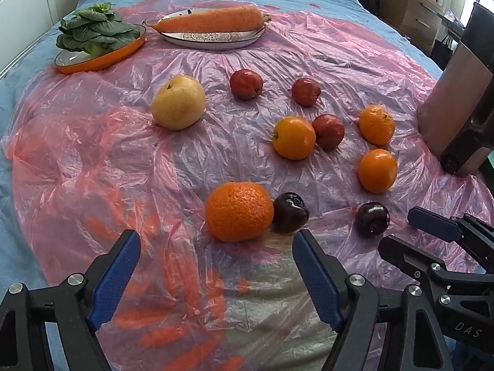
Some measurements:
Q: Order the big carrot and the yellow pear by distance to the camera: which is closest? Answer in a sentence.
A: Of the two, the big carrot and the yellow pear, the one nearest the camera is the yellow pear.
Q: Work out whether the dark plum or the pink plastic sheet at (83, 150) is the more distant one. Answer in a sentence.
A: Of the dark plum and the pink plastic sheet, the more distant from the viewpoint is the pink plastic sheet.
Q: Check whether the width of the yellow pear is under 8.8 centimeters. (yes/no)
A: Yes.
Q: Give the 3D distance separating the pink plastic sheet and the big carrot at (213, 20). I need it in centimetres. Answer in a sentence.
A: Measured in 3D, the distance from the pink plastic sheet to the big carrot is 28.3 centimeters.
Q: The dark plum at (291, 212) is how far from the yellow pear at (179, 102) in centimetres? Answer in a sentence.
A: The segment joining the yellow pear and the dark plum has a length of 12.6 centimeters.
